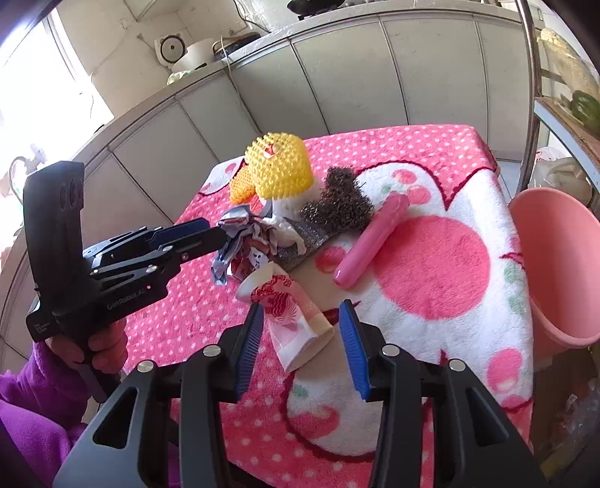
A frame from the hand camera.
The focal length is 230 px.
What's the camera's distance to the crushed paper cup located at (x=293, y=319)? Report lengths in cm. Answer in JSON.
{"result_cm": 16}
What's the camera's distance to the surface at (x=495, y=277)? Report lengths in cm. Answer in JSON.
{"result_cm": 13}
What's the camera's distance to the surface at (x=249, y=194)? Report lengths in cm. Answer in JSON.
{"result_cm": 35}
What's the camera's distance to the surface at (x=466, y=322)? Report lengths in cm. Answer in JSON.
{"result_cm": 13}
